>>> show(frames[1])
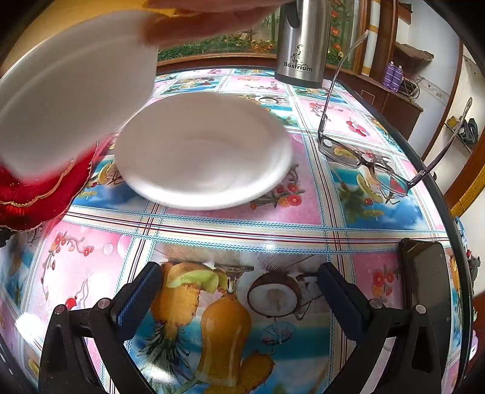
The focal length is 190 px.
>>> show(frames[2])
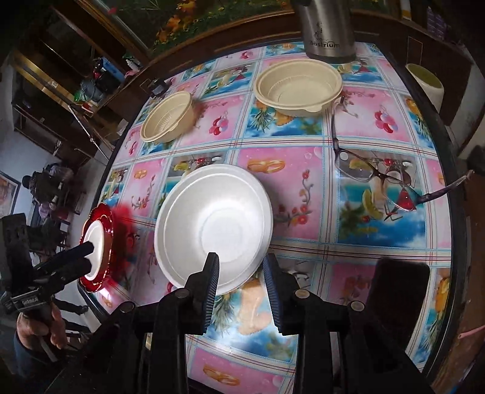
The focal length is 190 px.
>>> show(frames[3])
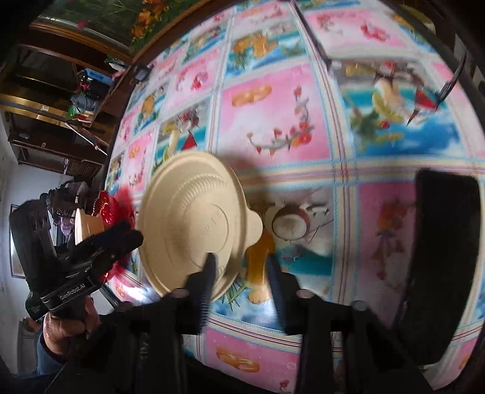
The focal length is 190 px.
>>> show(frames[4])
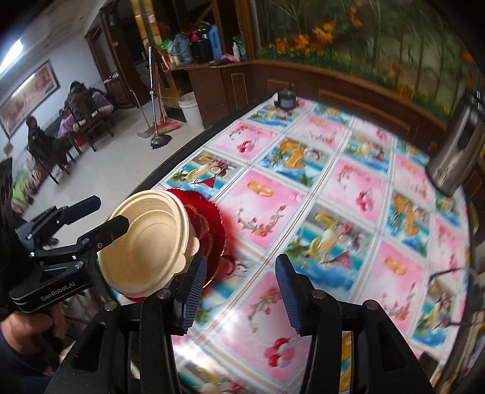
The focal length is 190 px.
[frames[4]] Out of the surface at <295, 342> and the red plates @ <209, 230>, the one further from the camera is the red plates @ <209, 230>.
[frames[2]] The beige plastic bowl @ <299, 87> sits 11.0 inches from the camera.
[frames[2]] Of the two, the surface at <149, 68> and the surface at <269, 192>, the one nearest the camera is the surface at <269, 192>.
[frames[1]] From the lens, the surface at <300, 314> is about 3.8 inches away.
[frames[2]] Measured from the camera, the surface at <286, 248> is 8.1 inches away.
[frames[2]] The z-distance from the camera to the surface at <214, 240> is 9.7 inches.
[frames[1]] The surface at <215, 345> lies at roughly 3.3 inches from the camera.
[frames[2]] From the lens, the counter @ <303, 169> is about 9.0 inches away.
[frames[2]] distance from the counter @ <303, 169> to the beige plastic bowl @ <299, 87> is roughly 7.4 inches
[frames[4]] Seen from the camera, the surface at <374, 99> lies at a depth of 30.5 inches.
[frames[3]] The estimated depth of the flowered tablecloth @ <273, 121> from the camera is 6.8 inches.
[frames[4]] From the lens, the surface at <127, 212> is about 9.7 inches away.
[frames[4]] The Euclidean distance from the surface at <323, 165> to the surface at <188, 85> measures 81.0 inches.
